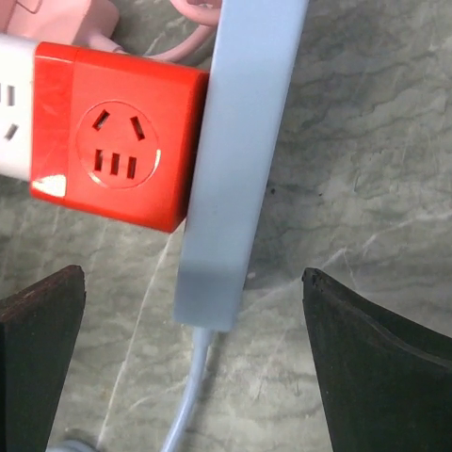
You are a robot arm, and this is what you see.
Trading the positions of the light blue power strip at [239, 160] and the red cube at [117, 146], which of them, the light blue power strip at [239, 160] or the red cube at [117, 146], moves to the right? The red cube.
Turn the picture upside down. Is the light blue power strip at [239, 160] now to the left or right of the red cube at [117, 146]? Left.
